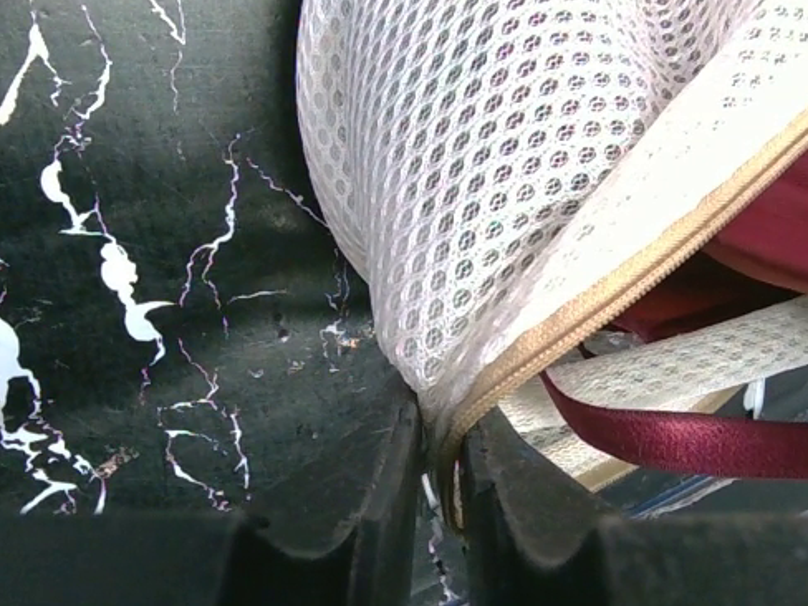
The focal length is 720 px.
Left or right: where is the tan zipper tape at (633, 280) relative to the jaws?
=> right
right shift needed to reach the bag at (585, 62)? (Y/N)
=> Y
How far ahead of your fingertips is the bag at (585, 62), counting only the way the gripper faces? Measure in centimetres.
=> 2.8
